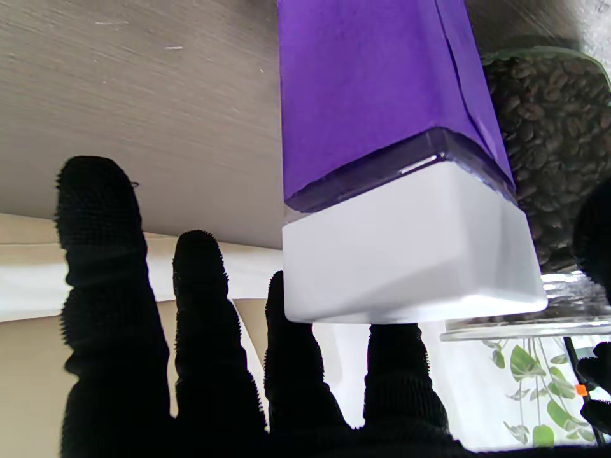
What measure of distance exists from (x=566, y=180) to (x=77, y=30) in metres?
0.223

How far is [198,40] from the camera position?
0.161 m

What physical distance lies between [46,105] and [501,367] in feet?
2.860

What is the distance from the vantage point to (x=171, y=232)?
1.284ft

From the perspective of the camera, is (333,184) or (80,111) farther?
(80,111)

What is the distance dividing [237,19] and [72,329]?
144 millimetres

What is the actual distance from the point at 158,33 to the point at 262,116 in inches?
3.03

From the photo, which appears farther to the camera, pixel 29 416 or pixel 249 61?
pixel 29 416

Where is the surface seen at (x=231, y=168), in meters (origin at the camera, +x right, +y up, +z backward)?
(-0.059, 0.048, -0.273)

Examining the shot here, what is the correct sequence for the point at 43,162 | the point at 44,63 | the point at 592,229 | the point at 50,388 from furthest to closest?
the point at 50,388 > the point at 43,162 > the point at 44,63 > the point at 592,229

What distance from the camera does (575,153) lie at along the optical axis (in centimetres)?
15.4

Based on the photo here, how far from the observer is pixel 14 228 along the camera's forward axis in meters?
0.327

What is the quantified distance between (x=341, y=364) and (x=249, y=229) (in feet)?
0.783

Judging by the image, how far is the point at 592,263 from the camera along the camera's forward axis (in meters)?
0.068

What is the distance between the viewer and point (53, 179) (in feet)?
0.888

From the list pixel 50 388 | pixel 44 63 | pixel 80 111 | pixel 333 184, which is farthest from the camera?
pixel 50 388

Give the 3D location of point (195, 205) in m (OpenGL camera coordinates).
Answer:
(-0.106, 0.023, -0.331)

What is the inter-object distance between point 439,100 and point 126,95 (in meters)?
0.179

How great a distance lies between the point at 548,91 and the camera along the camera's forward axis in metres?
0.163

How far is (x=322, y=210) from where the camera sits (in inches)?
3.67

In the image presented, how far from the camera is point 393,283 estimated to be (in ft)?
0.262

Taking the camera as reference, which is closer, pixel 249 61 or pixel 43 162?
pixel 249 61

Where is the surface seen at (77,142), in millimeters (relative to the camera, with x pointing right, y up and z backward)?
(-156, 60, -227)
